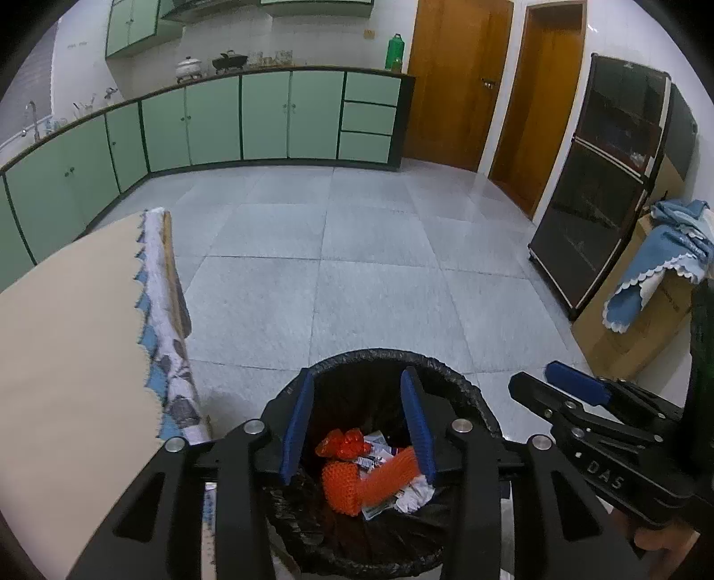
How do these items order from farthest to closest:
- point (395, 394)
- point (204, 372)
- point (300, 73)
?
1. point (300, 73)
2. point (204, 372)
3. point (395, 394)

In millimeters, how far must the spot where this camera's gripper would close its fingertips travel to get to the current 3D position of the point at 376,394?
363

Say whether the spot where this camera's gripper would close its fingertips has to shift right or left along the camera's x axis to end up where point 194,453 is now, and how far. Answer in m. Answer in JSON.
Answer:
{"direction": "left", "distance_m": 0.051}

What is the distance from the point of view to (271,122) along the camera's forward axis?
60.35 inches

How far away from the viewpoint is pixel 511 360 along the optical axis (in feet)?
2.56

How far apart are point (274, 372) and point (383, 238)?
29.95 inches

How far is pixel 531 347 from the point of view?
0.83m

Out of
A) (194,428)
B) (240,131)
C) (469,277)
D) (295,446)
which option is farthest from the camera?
(240,131)

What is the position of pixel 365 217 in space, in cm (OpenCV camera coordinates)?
(3.8, -42.5, 130.0)

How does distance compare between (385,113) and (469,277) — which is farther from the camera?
(385,113)

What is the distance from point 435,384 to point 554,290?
1.10 meters

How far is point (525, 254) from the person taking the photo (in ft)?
4.19

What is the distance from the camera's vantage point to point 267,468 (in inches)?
2.49

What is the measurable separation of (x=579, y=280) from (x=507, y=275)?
34.9 centimetres

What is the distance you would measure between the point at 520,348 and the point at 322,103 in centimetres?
181.4

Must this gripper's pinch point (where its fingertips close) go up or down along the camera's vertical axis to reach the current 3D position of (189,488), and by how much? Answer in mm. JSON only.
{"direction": "down", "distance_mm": 18}

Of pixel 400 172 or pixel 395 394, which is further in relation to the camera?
pixel 400 172

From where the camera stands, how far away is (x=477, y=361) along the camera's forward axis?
2.534 feet

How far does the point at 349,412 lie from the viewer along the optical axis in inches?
18.96

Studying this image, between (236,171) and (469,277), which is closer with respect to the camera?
(469,277)

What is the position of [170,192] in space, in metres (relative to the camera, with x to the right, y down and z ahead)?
(-1.282, -0.771, 1.439)

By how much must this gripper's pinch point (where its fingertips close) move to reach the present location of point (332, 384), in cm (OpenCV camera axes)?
(-3.9, 9.1, 28.6)

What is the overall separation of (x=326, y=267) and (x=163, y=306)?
0.85 m

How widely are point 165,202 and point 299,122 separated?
1044mm

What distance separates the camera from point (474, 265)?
1131mm

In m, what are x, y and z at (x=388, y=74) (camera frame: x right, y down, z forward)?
(0.198, -1.498, 1.303)

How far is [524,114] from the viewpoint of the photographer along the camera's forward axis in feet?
5.42
